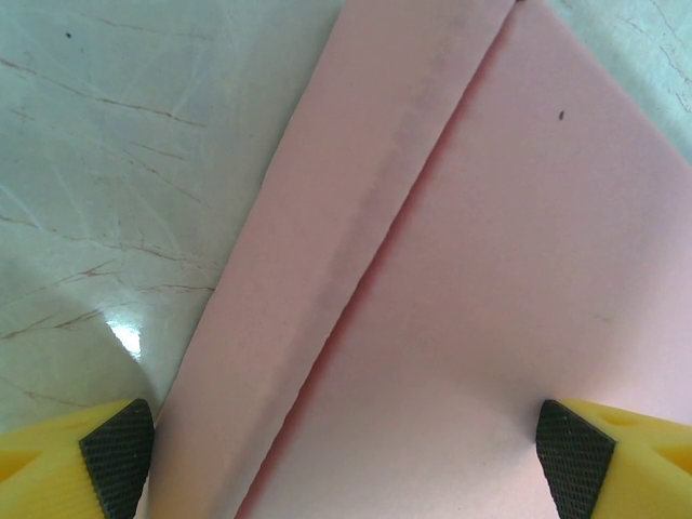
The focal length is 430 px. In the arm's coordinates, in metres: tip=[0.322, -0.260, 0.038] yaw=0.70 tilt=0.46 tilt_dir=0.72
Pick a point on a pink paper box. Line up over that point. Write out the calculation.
Pink paper box: at (467, 233)
Going straight down, the gripper lands at: (343, 421)
Gap right in the image ≈ 0.019 m
Gap up in the image ≈ 0.044 m
Image right, in the arm's axes = (cos(yaw), sin(yaw)) = (cos(0.70), sin(0.70)) = (0.765, 0.644)
Image up, in the arm's axes = (-sin(yaw), cos(yaw)) = (-0.644, 0.765)
Move = gap right * image right + gap up * image up = 0.019 * (0.765, 0.644) + 0.044 * (-0.644, 0.765) = (-0.014, 0.046) m
Target = tip + move = (0.322, -0.260) + (-0.014, 0.046) = (0.308, -0.214) m
Length of the move = sqrt((-0.014)^2 + 0.046^2) = 0.048 m
Lined up before the move (within 0.02 m)? 0.048 >= 0.02, so no
